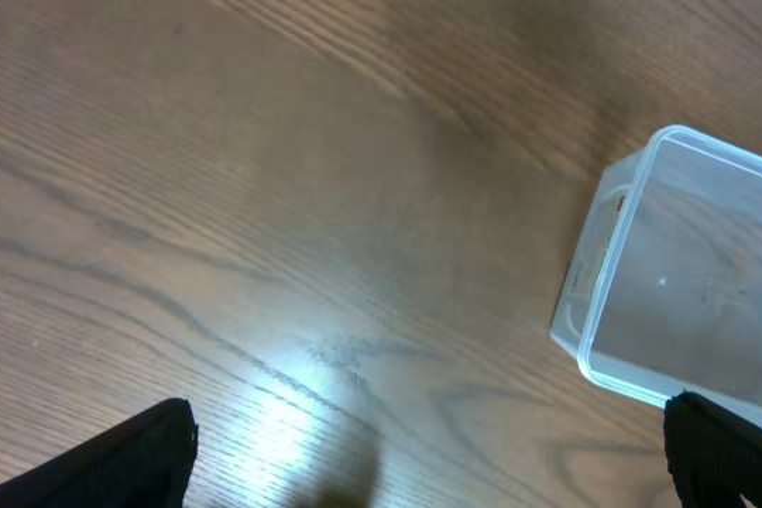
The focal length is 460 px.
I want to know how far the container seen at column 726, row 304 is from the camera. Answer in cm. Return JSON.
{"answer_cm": 42.0}
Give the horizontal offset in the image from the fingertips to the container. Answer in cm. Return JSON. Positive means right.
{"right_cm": 25.9}
